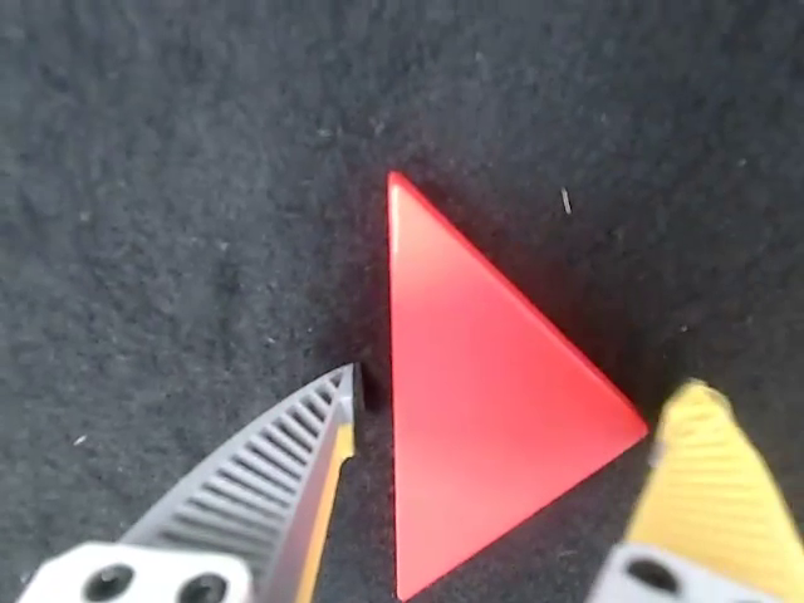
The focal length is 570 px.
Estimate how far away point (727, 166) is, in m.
0.100
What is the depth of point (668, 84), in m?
0.095
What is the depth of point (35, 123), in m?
0.100
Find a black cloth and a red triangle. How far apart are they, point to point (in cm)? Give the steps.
Black cloth: at (199, 150), depth ≈ 10.1 cm
Red triangle: at (506, 417), depth ≈ 11.6 cm
Difference in the image plane ≈ 7.6 cm
Depth difference = 11.6 - 10.1 = 1.5 cm
Distance = √(difference in the image plane² + depth difference²) = √(7.6² + 1.5²) = 7.7 cm
